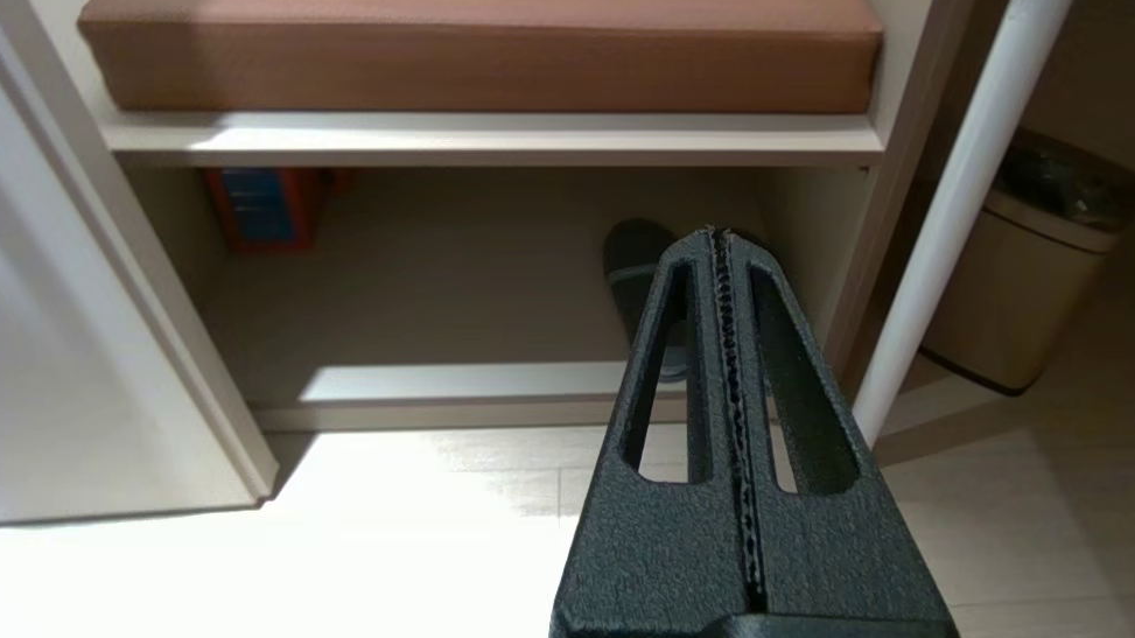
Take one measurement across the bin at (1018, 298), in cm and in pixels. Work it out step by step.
True size ≈ 32.4 cm
Endpoints: (980, 383), (1085, 151)
Size in pixels = √((1085 − 980)² + (383 − 151)²) = 255 px
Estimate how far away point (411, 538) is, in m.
0.84
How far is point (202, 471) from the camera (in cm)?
79.6
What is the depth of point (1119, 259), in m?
1.21
